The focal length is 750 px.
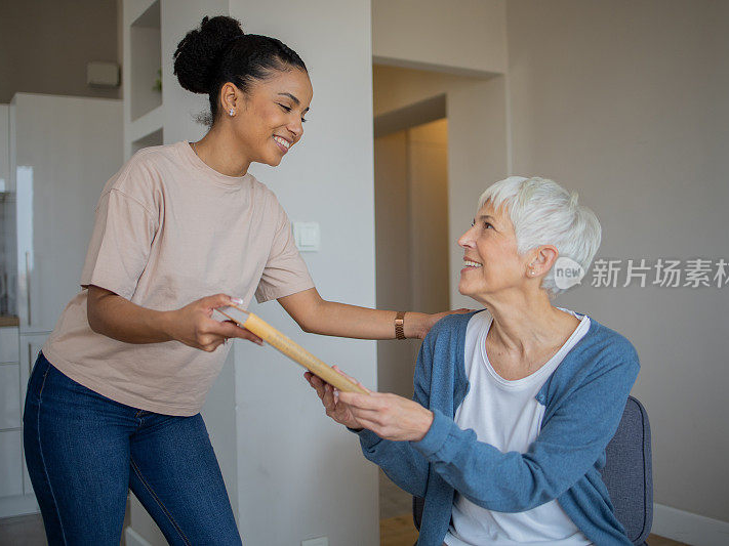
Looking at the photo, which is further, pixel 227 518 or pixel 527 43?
pixel 527 43

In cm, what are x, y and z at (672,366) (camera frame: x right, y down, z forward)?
(143, 43, 350)

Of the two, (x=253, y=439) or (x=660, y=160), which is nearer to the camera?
(x=253, y=439)

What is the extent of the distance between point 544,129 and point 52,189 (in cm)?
278

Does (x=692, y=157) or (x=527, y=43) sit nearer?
(x=692, y=157)

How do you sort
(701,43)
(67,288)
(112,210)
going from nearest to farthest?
(112,210) < (701,43) < (67,288)

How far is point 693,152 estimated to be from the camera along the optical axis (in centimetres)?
337

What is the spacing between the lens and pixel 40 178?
4239 mm

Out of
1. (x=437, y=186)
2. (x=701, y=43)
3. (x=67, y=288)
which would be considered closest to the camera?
(x=701, y=43)

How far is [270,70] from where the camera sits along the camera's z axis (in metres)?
1.67

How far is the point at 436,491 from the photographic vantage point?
5.33 ft

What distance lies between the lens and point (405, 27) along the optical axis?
13.4 feet

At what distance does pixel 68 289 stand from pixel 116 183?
2952 mm

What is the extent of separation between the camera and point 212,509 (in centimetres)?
170

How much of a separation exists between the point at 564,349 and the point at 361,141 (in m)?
1.43

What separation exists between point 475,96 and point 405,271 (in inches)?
74.9

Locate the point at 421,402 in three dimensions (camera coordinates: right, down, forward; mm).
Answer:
(133, 299, 1741)

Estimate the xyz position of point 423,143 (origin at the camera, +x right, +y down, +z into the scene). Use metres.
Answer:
(0.48, -1.05, 6.13)

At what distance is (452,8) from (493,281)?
9.99 feet

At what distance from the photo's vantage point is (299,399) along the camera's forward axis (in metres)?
2.61

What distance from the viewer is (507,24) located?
175 inches

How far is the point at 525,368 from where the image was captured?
1.59 meters

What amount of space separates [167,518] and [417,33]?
3154 mm
